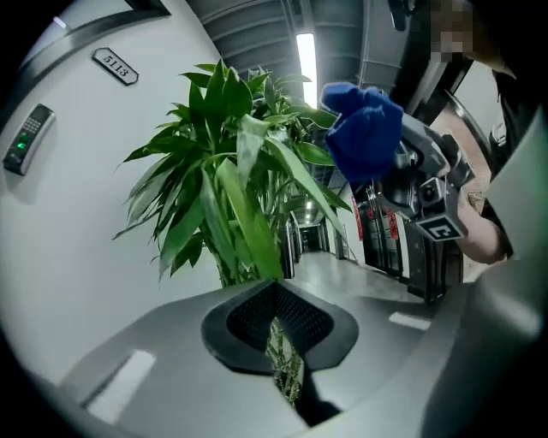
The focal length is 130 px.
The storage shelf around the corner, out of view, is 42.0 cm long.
Give the depth of the long pale-green leaf @ <248, 218> relative to the camera. (Unit: inches)
Answer:
Depth: 6.0 inches.
Pixel <183, 261> is it farther from camera than pixel <360, 148>? (yes/no)
Answer:
Yes
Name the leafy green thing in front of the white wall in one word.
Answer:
Plant
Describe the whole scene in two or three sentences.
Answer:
A fisheye view shows an indoor corridor with a tall leafy plant near a white wall that carries a number sign and a small keypad. On the right, a person's arm is next to a dark gripper device holding a crumpled blue cloth. A bright strip light hangs from the ceiling, and the corridor runs off into the background.
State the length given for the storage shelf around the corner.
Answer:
42.0 cm
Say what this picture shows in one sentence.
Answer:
A leafy green plant stands beside a white wall in an indoor corridor, with a bunched blue cloth held by a gripper to its right.
